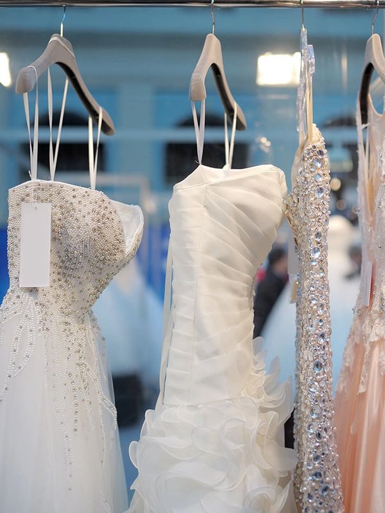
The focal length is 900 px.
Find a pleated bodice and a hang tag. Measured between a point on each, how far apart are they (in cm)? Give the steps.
Pleated bodice: pixel (217, 276), depth ≈ 175.0 cm
Hang tag: pixel (35, 245), depth ≈ 177.1 cm
Gap in the image plane ≈ 36.2 cm
Depth gap = 177.1 - 175.0 = 2.1 cm
Distance = sqrt(gap in the image plane^2 + depth gap^2) = sqrt(36.2^2 + 2.1^2) = 36.3 cm
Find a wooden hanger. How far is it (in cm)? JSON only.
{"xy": [219, 77], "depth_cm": 201.1}
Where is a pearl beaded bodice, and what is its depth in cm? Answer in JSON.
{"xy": [74, 242], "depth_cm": 181.8}
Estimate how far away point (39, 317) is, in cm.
176.6
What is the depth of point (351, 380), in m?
1.851
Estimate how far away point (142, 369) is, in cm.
246.4
